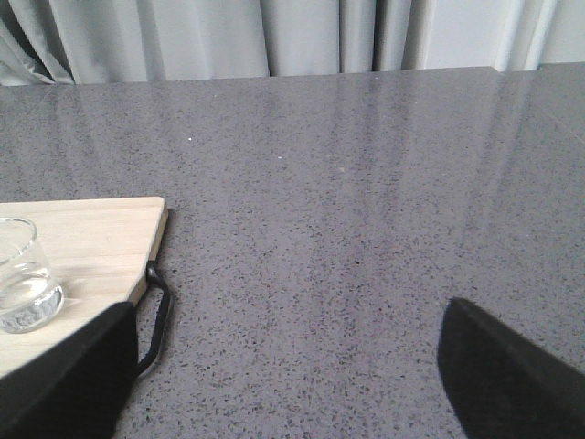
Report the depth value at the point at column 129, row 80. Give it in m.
0.70 meters
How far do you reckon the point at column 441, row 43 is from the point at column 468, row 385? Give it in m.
0.68 meters
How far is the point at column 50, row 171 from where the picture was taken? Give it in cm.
48 centimeters
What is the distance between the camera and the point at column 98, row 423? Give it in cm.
9 centimeters
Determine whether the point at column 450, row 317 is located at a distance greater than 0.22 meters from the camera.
No
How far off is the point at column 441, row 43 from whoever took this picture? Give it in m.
0.69 meters
